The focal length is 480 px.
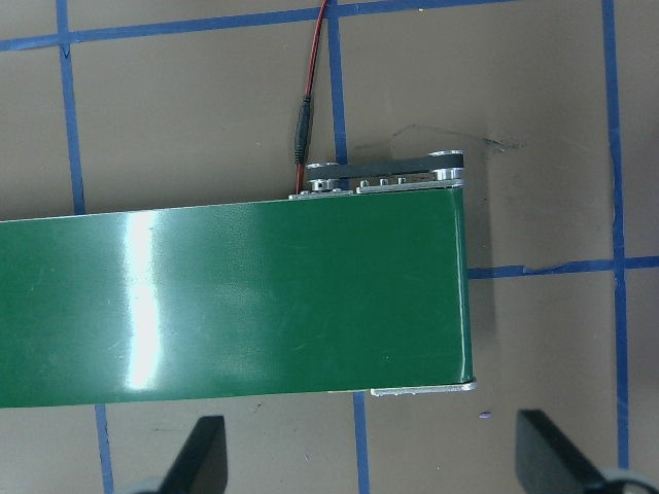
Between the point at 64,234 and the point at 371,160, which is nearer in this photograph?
the point at 64,234

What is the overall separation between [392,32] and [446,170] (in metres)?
0.145

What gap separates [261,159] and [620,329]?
35.5 cm

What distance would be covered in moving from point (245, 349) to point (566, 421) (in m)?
0.297

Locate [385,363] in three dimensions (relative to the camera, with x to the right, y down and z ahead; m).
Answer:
(0.038, 0.092, 0.365)

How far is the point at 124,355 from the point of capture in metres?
0.374

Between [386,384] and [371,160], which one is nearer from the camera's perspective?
[386,384]

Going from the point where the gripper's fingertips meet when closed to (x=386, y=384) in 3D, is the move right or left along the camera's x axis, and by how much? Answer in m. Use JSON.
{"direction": "right", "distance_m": 0.028}

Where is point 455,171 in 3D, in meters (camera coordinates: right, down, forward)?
(0.090, -0.054, 0.356)

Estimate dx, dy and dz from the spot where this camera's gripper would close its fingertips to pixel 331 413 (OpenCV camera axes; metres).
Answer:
(-0.015, 0.096, 0.279)

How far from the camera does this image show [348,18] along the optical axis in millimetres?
414

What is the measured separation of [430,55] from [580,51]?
0.420ft

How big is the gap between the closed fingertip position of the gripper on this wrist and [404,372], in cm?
21.2

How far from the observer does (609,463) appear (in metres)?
0.431

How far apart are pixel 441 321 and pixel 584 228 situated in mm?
166

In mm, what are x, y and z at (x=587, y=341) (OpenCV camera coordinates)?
(225, 87, 425)

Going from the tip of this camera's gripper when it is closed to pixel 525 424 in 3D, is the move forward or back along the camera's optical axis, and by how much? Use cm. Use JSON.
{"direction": "back", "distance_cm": 2.2}

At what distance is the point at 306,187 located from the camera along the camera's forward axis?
425 millimetres

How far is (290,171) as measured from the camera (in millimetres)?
425

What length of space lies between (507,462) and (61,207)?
471mm

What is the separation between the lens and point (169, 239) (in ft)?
1.210

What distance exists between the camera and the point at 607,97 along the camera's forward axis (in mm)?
410

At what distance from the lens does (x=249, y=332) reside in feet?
1.211

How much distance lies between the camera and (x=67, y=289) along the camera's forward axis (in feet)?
1.225

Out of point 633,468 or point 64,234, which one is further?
point 633,468
